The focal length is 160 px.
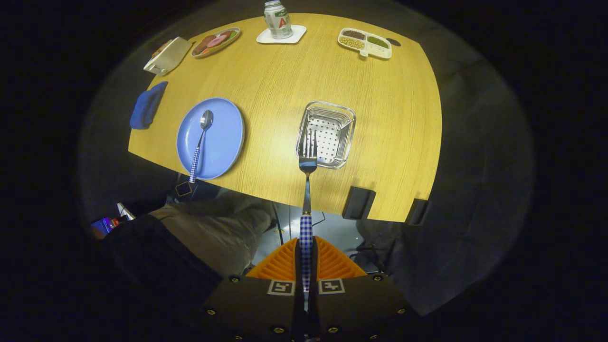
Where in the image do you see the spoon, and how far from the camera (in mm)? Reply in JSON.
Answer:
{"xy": [200, 142], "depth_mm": 298}

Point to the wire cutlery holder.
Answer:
(346, 135)

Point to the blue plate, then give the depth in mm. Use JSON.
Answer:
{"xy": [225, 142], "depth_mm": 310}

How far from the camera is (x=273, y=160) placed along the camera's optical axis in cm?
32.2

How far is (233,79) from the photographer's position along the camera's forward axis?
0.289 meters

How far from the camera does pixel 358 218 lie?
0.316 metres

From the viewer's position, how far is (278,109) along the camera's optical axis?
305 mm

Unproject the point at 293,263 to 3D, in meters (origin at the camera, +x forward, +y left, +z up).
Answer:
(0.092, 0.010, -0.069)

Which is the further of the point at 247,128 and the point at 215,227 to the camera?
the point at 215,227

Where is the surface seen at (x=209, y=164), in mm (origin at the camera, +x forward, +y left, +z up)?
(318, 235, 36)

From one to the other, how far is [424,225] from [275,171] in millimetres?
444

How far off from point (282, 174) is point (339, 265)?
26.1 cm

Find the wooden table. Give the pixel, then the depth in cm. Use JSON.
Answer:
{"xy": [390, 123], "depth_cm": 29.9}

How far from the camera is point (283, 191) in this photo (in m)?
0.331

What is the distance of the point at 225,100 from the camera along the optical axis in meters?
0.272

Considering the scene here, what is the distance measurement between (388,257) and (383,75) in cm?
133.3

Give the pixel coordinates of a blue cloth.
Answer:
(146,107)

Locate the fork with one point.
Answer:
[307, 190]

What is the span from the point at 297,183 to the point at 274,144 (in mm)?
107

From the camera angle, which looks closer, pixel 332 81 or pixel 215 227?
pixel 332 81

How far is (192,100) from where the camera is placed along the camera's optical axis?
0.298 m

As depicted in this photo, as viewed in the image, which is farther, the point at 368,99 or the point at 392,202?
the point at 392,202

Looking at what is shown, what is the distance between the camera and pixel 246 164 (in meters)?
0.324
